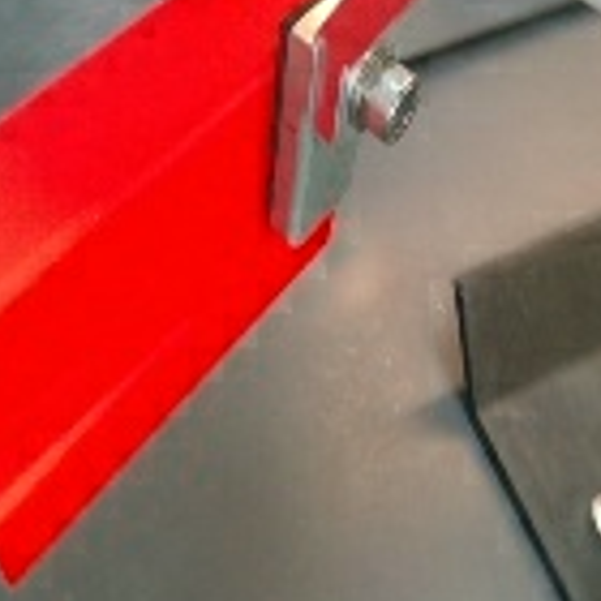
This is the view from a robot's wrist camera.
Find the distance between the spot at pixel (40, 148) and the camera. [centimeters]
Answer:
11.0 centimeters.
How far is it from the spot at pixel (40, 148) over to the spot at pixel (233, 242) in centimeters?
Answer:
4.4 centimeters.
Please compute the straight-line distance between the spot at pixel (148, 36) and the spot at pixel (148, 452). [centimeters]
Answer:
16.0 centimeters.
For this image, determine the depth of the spot at pixel (302, 590). [centimeters]
Answer:
24.0 centimeters.
the camera and the spot at pixel (148, 452) less than 40 centimeters apart? (yes/no)
Answer:
Yes.
I need the actual distance from the spot at pixel (302, 590) to the spot at pixel (409, 259), not the on-screen one. [centimeters]
Answer:
12.5 centimeters.
